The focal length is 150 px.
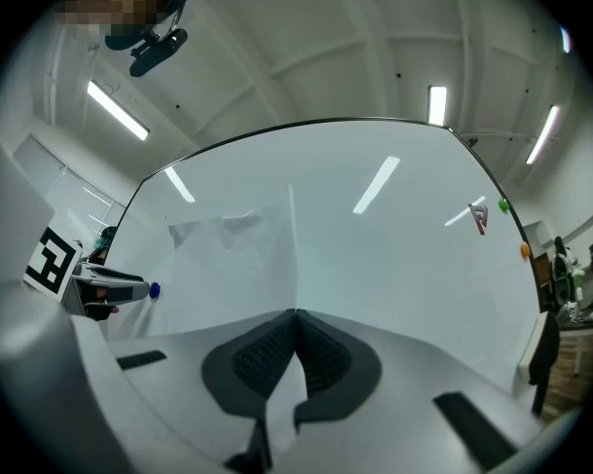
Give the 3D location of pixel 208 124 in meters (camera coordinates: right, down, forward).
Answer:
(-1.501, -1.947, 1.928)

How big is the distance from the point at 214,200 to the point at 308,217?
0.618 feet

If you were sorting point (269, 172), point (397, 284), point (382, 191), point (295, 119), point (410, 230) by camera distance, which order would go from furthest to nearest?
point (295, 119) > point (269, 172) > point (382, 191) > point (410, 230) > point (397, 284)

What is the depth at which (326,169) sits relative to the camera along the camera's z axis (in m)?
0.24

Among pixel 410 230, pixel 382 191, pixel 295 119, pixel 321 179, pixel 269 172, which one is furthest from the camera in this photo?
pixel 295 119

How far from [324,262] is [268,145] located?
0.30 m

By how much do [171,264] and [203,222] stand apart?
0.09 meters

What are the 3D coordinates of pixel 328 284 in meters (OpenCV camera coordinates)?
(0.036, 0.053, 0.157)

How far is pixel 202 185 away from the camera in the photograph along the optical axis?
296 mm

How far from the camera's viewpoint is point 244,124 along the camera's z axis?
2.04 meters

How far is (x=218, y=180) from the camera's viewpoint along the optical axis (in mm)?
288

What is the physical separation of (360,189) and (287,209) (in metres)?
0.12

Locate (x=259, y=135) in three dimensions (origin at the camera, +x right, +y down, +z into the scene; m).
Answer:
(-0.101, -0.279, 0.351)

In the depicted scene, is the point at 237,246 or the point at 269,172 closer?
the point at 237,246

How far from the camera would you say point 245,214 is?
0.719 ft

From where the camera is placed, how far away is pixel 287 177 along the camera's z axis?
24.6cm

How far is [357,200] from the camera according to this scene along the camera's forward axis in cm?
19.8

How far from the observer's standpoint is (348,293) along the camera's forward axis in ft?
0.49

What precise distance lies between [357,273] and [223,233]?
0.633ft

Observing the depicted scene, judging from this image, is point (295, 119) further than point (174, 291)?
Yes

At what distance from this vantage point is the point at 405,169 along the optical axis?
0.687 ft

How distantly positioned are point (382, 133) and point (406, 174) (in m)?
0.14

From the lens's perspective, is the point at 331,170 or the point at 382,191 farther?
the point at 331,170
